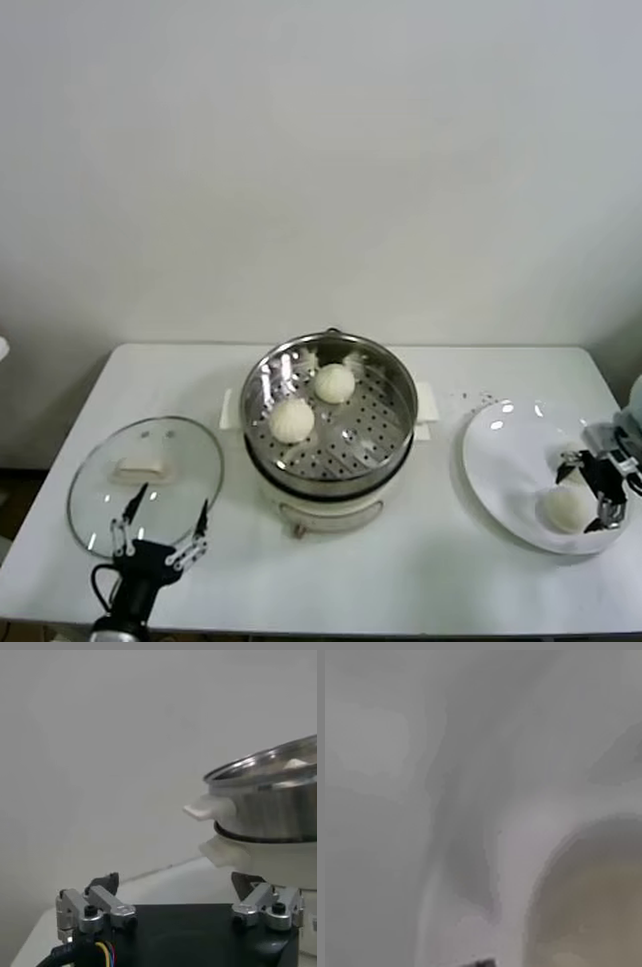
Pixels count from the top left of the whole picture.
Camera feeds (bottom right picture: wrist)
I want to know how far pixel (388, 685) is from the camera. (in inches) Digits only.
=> 11.2
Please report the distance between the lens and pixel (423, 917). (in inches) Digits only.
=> 10.0
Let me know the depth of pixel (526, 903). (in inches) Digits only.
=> 10.2
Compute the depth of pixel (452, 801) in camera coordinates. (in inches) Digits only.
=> 9.9
